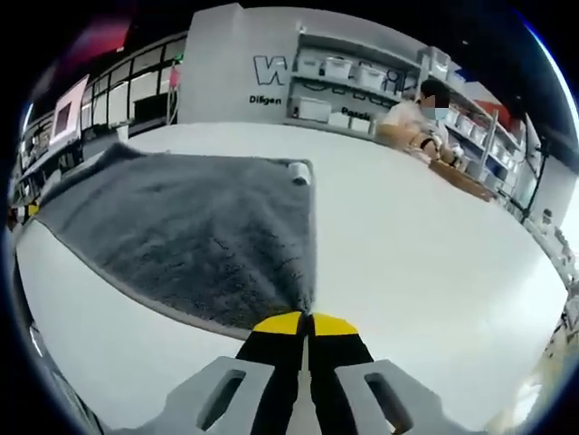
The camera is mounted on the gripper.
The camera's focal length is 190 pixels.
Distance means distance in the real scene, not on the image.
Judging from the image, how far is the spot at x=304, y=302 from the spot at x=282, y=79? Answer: 284.9 centimetres.
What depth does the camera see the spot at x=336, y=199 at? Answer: 27.3 centimetres.
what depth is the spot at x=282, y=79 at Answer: 207.0 centimetres.
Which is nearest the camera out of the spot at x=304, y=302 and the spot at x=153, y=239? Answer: The spot at x=304, y=302.
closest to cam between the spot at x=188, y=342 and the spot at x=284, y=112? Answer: The spot at x=188, y=342.
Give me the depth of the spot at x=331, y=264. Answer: 16.8 centimetres.
